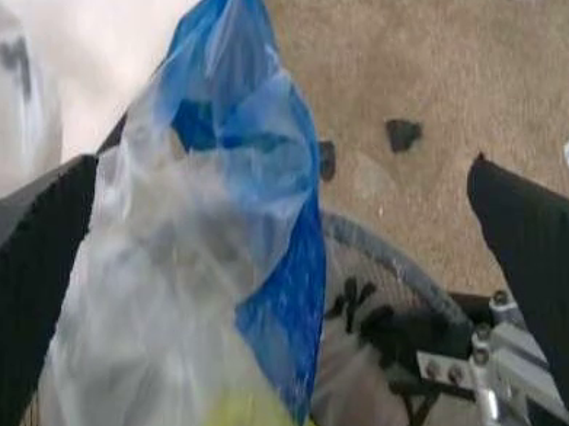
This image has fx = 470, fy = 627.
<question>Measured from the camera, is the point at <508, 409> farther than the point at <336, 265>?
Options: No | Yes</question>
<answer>No</answer>
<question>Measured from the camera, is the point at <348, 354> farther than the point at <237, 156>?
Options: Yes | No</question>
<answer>Yes</answer>
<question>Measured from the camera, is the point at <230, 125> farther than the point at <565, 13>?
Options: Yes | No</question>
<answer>No</answer>
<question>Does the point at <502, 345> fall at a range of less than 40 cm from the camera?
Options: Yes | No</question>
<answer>Yes</answer>
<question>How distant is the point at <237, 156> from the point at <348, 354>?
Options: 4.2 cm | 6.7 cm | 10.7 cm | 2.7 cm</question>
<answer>10.7 cm</answer>
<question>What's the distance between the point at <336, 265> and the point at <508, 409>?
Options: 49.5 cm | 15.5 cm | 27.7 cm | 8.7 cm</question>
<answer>8.7 cm</answer>
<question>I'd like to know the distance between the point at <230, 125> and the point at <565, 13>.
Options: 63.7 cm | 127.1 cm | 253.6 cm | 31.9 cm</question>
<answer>63.7 cm</answer>
